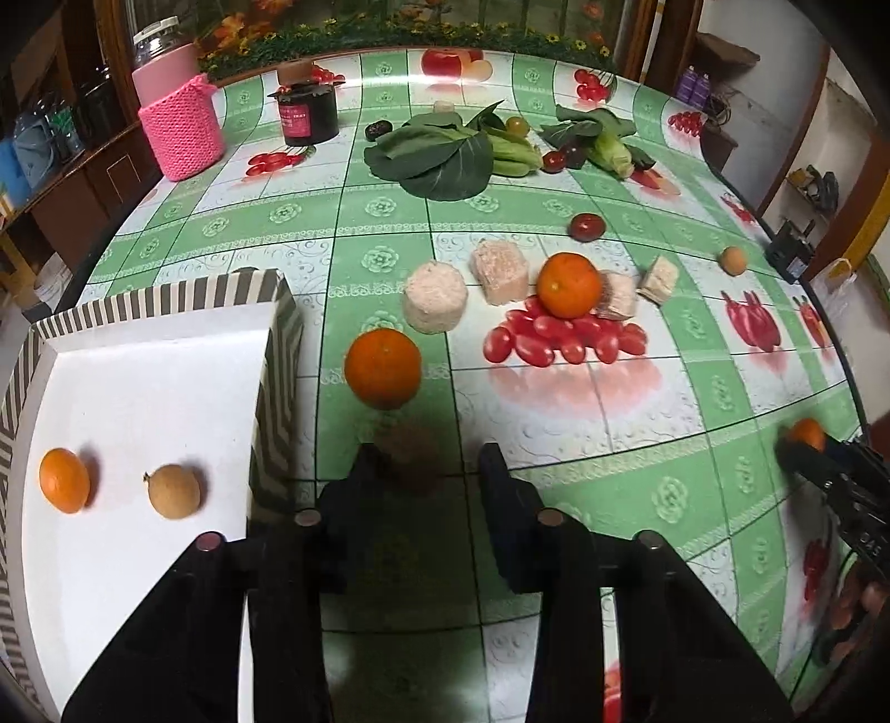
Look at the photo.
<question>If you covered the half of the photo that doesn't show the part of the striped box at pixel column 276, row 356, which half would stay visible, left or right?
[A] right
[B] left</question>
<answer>B</answer>
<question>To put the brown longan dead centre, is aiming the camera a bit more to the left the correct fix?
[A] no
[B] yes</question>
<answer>B</answer>
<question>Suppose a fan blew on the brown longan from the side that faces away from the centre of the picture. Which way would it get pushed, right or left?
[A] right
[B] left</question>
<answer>A</answer>
